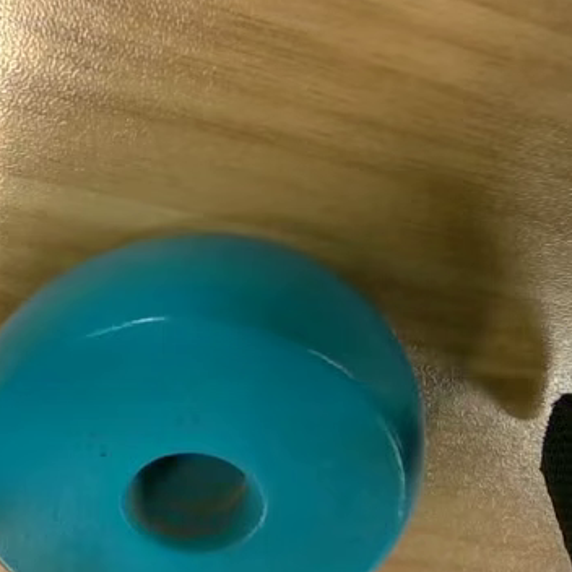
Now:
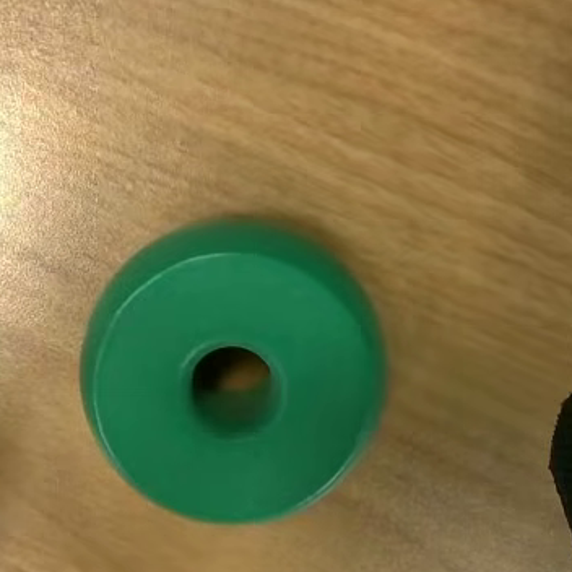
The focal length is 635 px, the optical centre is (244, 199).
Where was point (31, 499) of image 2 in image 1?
out of view
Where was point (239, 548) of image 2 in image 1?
out of view
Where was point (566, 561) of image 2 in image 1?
out of view
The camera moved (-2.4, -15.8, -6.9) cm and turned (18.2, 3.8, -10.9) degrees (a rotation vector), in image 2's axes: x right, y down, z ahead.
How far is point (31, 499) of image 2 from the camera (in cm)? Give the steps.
Match in image 1: out of view, so can't triangulate
Estimated depth ≈ 13.6 cm
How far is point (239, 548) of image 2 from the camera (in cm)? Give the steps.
Match in image 1: out of view, so can't triangulate
Estimated depth ≈ 13.7 cm
